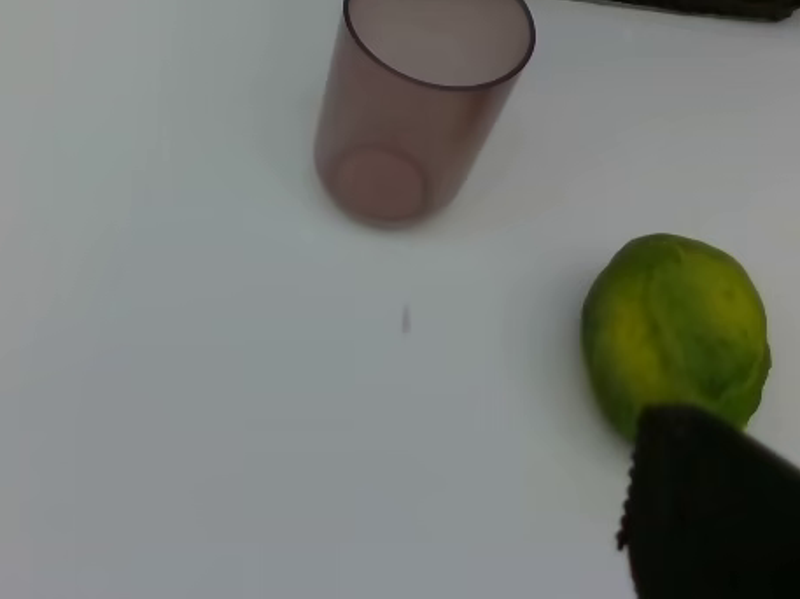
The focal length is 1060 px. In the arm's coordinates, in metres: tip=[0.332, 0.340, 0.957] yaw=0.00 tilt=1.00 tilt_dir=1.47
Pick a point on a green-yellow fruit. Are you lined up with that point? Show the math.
Green-yellow fruit: pixel (676, 326)
Where the gripper would land if lowered vertically: below the image
Error right in the image ≈ 0.170 m
Error up in the image ≈ 0.117 m
Image right, in the arm's axes = (cos(yaw), sin(yaw)) = (cos(0.00), sin(0.00)) = (1.000, 0.000)
Image up, in the arm's axes = (-sin(yaw), cos(yaw)) = (0.000, 1.000)
Move = error right × image right + error up × image up = 0.170 × (1.000, 0.000) + 0.117 × (0.000, 1.000) = (0.170, 0.117) m
Target = tip + move = (0.332, 0.340) + (0.170, 0.117) = (0.502, 0.457) m
Distance to move = √(0.170² + 0.117²) = 0.206 m
Lined up (within 0.02 m)? 0.206 ≥ 0.02, so no
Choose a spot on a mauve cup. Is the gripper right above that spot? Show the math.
Mauve cup: pixel (419, 93)
Where the gripper would land if lowered vertically: below the image
Error right in the image ≈ 0.077 m
Error up in the image ≈ 0.179 m
Image right, in the arm's axes = (cos(yaw), sin(yaw)) = (cos(0.00), sin(0.00)) = (1.000, 0.000)
Image up, in the arm's axes = (-sin(yaw), cos(yaw)) = (0.000, 1.000)
Move = error right × image right + error up × image up = 0.077 × (1.000, 0.000) + 0.179 × (0.000, 1.000) = (0.077, 0.179) m
Target = tip + move = (0.332, 0.340) + (0.077, 0.179) = (0.409, 0.519) m
Distance to move = √(0.077² + 0.179²) = 0.195 m
Lined up (within 0.02 m)? 0.195 ≥ 0.02, so no
